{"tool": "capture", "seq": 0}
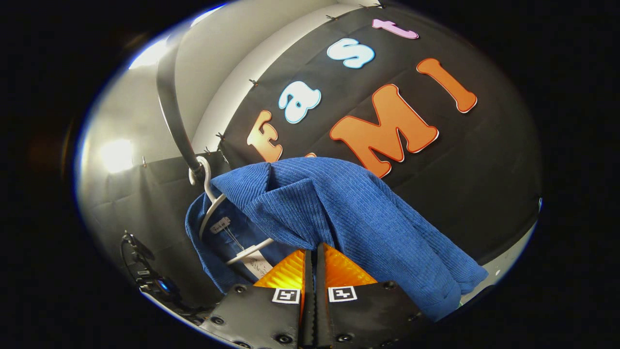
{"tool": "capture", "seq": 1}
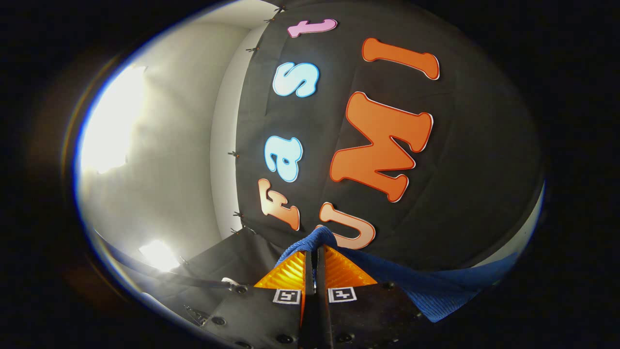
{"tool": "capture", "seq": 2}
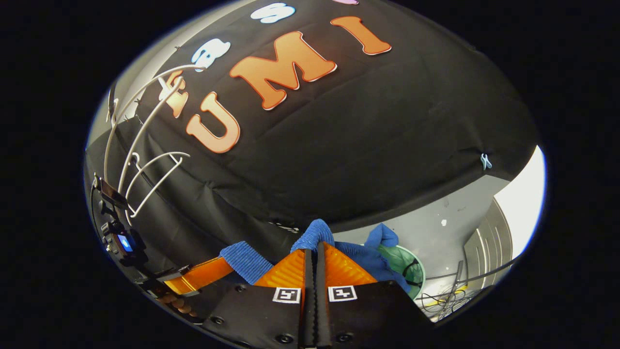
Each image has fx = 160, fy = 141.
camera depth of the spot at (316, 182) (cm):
85
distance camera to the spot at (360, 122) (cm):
62
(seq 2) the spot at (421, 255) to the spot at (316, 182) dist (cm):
83
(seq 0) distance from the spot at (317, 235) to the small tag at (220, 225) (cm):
18
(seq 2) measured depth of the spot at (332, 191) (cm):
89
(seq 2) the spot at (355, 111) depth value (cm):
59
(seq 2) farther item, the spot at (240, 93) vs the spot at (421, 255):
spot at (421, 255)
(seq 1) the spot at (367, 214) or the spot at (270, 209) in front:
spot at (367, 214)
